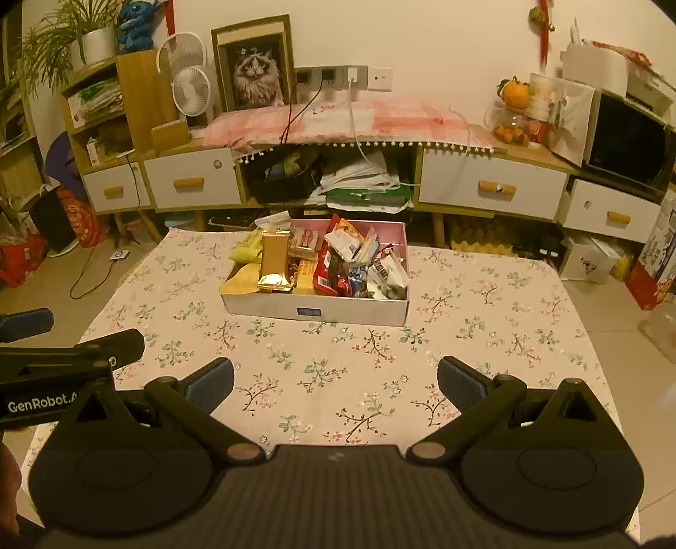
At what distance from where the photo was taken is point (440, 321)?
40.5 centimetres

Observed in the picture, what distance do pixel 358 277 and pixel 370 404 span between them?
0.158 metres

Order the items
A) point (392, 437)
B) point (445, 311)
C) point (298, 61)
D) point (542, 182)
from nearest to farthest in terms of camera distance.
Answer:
1. point (392, 437)
2. point (445, 311)
3. point (542, 182)
4. point (298, 61)

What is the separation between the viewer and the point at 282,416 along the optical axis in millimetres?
313

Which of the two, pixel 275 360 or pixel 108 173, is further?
pixel 108 173

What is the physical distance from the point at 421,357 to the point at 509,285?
22.0 centimetres

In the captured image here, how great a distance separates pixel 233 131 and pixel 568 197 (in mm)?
1044

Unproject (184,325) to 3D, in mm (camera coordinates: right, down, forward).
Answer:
(-215, 55, 412)

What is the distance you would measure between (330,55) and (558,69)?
0.816 meters

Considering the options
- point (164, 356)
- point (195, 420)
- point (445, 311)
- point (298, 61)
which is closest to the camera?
point (195, 420)

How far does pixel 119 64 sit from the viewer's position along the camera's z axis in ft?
2.111

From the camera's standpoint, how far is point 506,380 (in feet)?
0.274

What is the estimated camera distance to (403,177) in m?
0.914

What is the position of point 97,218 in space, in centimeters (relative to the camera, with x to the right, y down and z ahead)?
(-114.9, -32.7, 117.3)

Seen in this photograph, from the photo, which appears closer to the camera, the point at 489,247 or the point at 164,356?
the point at 164,356

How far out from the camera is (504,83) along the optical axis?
757 mm

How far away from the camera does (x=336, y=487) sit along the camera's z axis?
4.7cm

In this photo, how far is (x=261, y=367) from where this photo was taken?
0.363 meters

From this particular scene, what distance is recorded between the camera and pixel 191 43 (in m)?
0.794

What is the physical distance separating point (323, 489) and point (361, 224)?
505 millimetres

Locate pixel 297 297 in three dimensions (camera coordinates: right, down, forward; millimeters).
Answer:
(-47, 13, 392)

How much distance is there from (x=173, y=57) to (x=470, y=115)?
1.125m

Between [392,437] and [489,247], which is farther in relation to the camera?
[489,247]
